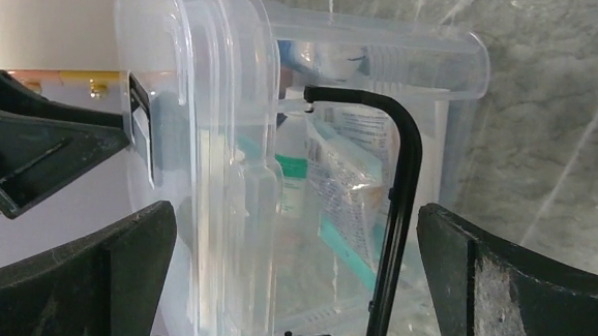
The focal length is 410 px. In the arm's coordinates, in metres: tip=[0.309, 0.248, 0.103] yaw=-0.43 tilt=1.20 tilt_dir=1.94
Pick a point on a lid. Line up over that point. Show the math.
Lid: at (198, 49)
Spot straight below the gripper: (304, 206)
Offset right in the picture: about 0.002 m
Offset up in the picture: about 0.054 m
Picture right, in the arm's axes = (cos(yaw), sin(yaw)) = (cos(-0.43), sin(-0.43)) = (0.909, -0.417)
Picture up, in the arm's axes = (-sin(yaw), cos(yaw)) = (0.417, 0.909)
Move = offset right * picture right + offset up * picture up = 0.002 * (0.909, -0.417) + 0.054 * (0.417, 0.909) = (0.024, 0.048) m
Target = tip + move = (0.309, 0.248) + (0.024, 0.048) = (0.333, 0.296) m
Length of the move = sqrt(0.024^2 + 0.048^2) = 0.054 m
Already lined up (within 0.02 m)? 0.054 >= 0.02, so no
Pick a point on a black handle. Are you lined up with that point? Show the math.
Black handle: at (402, 193)
Spot straight below the gripper: (304, 206)
Offset right in the picture: about 0.028 m
Offset up in the picture: about 0.008 m
Picture right, in the arm's axes = (cos(yaw), sin(yaw)) = (cos(-0.43), sin(-0.43)) = (0.909, -0.417)
Picture up, in the arm's axes = (-sin(yaw), cos(yaw)) = (0.417, 0.909)
Move = offset right * picture right + offset up * picture up = 0.028 * (0.909, -0.417) + 0.008 * (0.417, 0.909) = (0.029, -0.004) m
Target = tip + move = (0.309, 0.248) + (0.029, -0.004) = (0.338, 0.244) m
Length of the move = sqrt(0.029^2 + (-0.004)^2) = 0.029 m
Lined up (within 0.02 m)? 0.029 >= 0.02, so no
